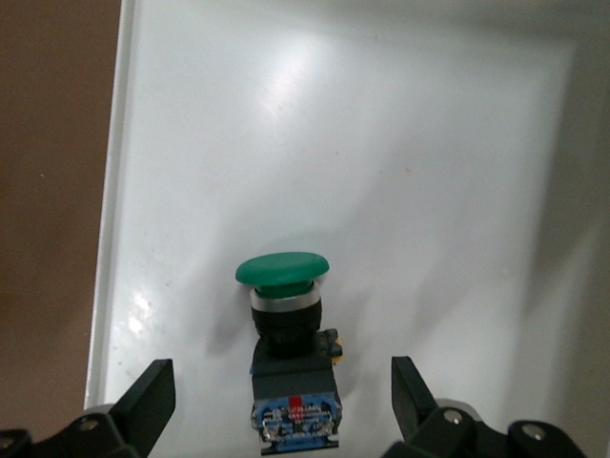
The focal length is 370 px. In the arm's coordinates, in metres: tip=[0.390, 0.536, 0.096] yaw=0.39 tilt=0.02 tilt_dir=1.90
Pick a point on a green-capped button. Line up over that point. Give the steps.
Green-capped button: at (278, 276)
Where the gripper would land: (282, 364)
Gap right in the image ≈ 0.000 m
Gap up in the image ≈ 0.043 m
Image right, in the arm's axes = (cos(yaw), sin(yaw)) = (cos(0.39), sin(0.39)) = (0.925, 0.380)
Image up, in the arm's axes = (-sin(yaw), cos(yaw)) = (-0.380, 0.925)
Move = gap right · image right + gap up · image up = 0.000 · (0.925, 0.380) + 0.043 · (-0.380, 0.925) = (-0.016, 0.040) m
Target = tip + move = (0.390, 0.536) + (-0.016, 0.040) = (0.374, 0.576) m
Length of the move = √((-0.016)² + 0.040²) = 0.043 m
Lined up before moving (within 0.02 m)? 0.043 ≥ 0.02, so no
